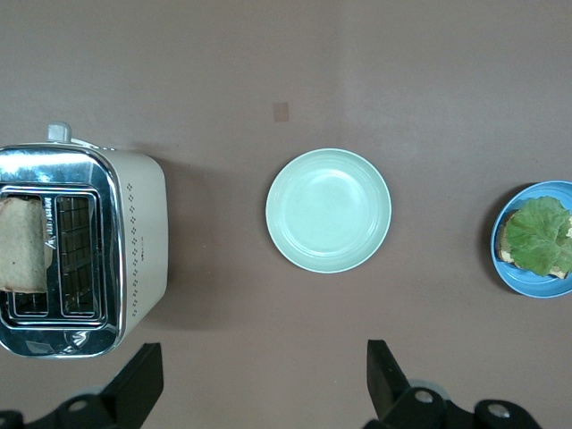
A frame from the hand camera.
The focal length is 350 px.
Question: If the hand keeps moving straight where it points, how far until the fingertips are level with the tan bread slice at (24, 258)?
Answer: 22 cm

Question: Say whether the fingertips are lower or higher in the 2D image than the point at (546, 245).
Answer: lower

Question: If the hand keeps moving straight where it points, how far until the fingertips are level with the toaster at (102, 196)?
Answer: 22 cm

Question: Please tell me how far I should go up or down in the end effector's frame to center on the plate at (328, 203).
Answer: up 5 cm

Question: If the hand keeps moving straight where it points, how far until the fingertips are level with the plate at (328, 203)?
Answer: 40 cm

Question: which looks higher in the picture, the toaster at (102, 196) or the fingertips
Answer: the toaster at (102, 196)

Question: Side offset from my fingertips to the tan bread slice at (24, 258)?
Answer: left 28 cm

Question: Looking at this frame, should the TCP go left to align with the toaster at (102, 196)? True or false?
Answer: true

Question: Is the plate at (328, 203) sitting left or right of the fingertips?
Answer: right

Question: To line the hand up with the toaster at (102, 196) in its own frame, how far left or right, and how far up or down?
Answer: left 19 cm, up 7 cm

